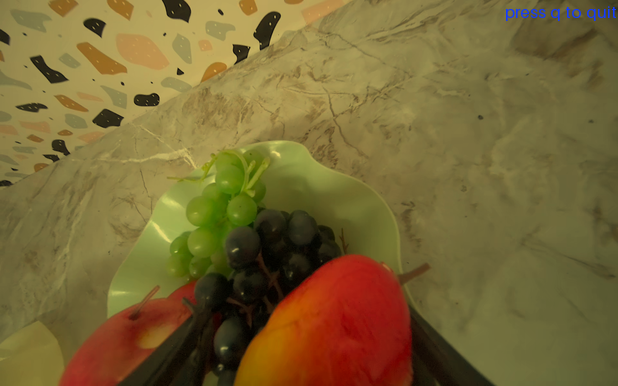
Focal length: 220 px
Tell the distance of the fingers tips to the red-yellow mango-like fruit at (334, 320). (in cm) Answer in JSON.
{"estimate_cm": 3.4}
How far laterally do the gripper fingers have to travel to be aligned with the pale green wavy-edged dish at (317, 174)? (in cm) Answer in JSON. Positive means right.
{"right_cm": 0.7}
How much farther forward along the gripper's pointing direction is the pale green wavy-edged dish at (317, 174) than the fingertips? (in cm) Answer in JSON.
{"estimate_cm": 6.5}
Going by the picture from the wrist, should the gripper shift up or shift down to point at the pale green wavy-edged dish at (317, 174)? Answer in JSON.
{"estimate": "up"}
